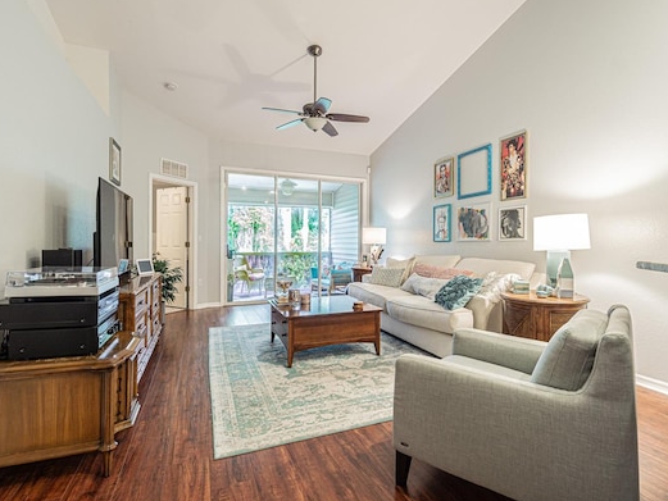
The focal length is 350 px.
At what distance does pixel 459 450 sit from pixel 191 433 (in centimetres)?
150

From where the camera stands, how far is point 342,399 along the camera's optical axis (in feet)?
7.95

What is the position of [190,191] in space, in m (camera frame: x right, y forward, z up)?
(-2.25, 5.77, 0.95)

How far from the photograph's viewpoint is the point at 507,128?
372cm

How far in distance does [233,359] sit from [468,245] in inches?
119

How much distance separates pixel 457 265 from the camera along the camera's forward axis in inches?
165

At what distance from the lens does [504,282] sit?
3191 millimetres

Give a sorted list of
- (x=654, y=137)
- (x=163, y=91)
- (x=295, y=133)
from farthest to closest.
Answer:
(x=295, y=133) > (x=163, y=91) > (x=654, y=137)

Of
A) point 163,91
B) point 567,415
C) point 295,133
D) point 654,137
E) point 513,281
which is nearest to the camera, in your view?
point 567,415

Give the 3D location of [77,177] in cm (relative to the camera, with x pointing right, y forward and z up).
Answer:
(-215, 315, 62)

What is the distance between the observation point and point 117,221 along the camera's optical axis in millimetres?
3037

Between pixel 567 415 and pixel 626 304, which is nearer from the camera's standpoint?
pixel 567 415

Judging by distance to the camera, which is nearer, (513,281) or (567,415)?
(567,415)

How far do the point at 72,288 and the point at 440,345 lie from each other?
268 cm

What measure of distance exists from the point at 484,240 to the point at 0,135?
4.15 metres

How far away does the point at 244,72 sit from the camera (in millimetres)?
4246

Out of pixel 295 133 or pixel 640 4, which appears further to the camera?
pixel 295 133

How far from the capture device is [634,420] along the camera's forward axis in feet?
3.47

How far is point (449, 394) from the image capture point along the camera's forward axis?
54.1 inches

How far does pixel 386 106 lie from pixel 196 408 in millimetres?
4670

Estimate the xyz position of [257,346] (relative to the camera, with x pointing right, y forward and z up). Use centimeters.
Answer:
(-76, 364, -97)

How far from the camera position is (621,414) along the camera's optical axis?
1.06 m

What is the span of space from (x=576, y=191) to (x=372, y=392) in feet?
8.35
